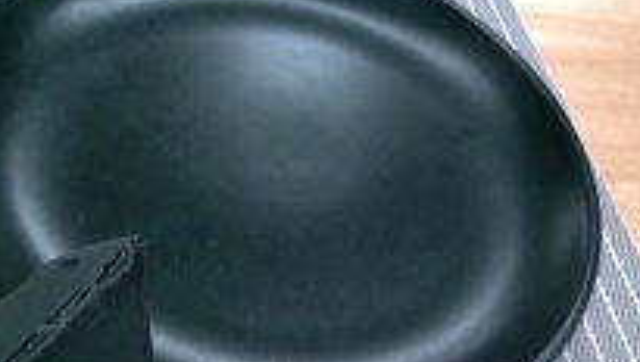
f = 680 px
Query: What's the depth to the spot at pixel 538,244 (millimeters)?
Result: About 223 mm.
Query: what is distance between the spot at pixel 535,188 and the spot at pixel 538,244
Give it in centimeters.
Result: Just about 2.5 cm.
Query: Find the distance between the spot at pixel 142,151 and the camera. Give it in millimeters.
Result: The spot at pixel 142,151 sits about 226 mm away.
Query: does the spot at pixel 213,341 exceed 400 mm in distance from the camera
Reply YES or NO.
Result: NO
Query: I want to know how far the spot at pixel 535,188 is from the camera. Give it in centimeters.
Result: Maybe 23.9 cm.
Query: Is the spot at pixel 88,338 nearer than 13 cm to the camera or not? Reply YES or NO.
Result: YES
